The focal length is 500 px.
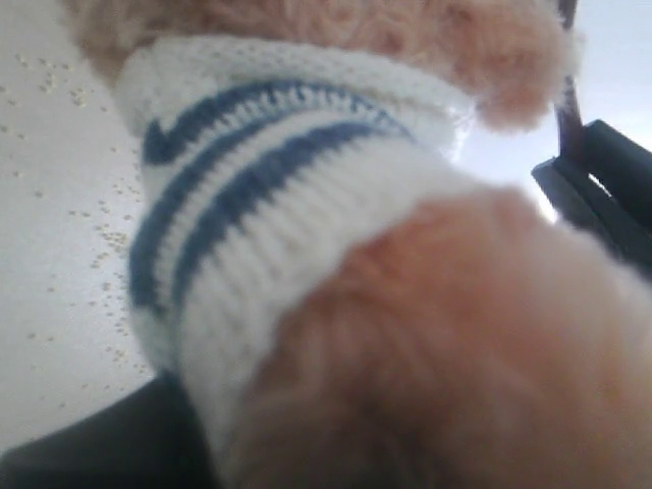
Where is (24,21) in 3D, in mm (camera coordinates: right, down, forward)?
(-94, -63, 159)

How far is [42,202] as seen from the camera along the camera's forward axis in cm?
17.1

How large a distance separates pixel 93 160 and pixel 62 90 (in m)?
0.027

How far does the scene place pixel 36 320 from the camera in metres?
0.172

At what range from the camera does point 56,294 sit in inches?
7.08

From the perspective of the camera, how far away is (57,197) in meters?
0.176

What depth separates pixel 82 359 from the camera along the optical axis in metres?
0.193

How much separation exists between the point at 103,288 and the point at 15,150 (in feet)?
0.209

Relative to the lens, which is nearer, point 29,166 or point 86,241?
point 29,166

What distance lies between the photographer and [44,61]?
0.166 metres

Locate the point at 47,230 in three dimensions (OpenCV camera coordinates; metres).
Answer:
(-0.095, 0.003, 0.174)

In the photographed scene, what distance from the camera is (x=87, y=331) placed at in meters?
0.194

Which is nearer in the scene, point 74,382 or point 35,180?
point 35,180

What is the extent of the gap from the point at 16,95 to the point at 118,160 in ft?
0.152

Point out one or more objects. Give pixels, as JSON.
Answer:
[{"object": "navy-and-white striped shirt", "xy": [307, 204]}]

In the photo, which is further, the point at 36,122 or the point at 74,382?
the point at 74,382

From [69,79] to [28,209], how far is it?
47mm

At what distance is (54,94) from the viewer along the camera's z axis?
0.171 meters
